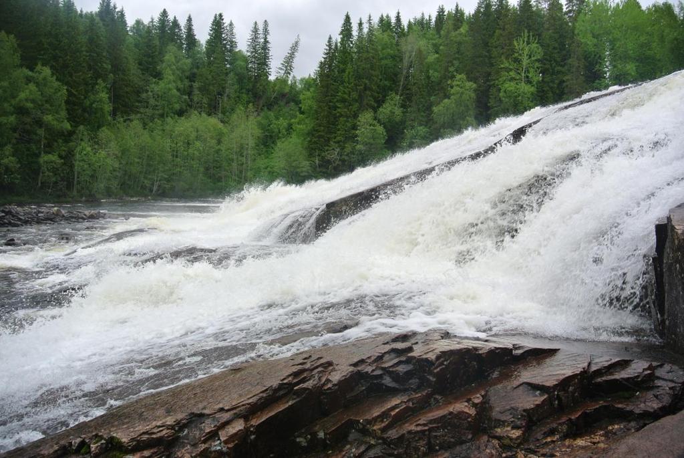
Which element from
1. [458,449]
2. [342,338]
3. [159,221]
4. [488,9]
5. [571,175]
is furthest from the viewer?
[488,9]

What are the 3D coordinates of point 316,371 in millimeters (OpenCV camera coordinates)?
(-228, 1262, 3906)

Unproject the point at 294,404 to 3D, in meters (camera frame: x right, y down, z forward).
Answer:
(-0.38, 1.40, 3.52)

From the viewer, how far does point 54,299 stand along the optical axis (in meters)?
8.38

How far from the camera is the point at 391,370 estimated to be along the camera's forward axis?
388 cm

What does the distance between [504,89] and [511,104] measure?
1.88 m

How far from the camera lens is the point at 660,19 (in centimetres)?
4331

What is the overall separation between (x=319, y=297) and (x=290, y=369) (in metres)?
3.22

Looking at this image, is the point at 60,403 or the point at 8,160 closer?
the point at 60,403

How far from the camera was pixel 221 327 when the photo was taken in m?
6.26

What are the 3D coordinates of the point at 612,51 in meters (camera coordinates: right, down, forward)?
(27.19, -17.84, 44.22)

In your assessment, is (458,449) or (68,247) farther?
(68,247)

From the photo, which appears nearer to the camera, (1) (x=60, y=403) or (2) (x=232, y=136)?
(1) (x=60, y=403)

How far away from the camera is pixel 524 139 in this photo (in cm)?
1373

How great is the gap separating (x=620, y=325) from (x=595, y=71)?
5082 centimetres

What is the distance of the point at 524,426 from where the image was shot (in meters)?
3.26

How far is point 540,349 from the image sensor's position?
4312 mm

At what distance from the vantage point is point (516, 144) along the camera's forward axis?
1328 cm

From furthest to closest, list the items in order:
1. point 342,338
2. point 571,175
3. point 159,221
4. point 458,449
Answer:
point 159,221
point 571,175
point 342,338
point 458,449

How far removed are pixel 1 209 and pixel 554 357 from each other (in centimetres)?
2716

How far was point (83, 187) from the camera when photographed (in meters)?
41.2

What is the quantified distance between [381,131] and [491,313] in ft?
156

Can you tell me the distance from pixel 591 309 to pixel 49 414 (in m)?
6.23
